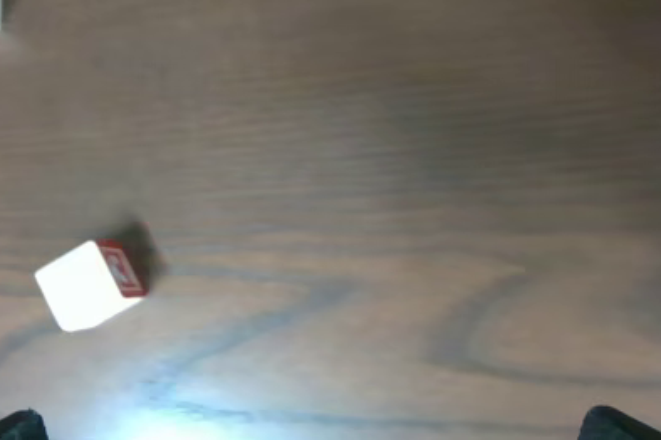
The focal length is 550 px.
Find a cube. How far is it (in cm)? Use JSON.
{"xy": [93, 286], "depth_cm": 23.8}
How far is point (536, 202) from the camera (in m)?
0.251
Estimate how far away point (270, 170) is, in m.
0.264
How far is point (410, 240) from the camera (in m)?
0.255
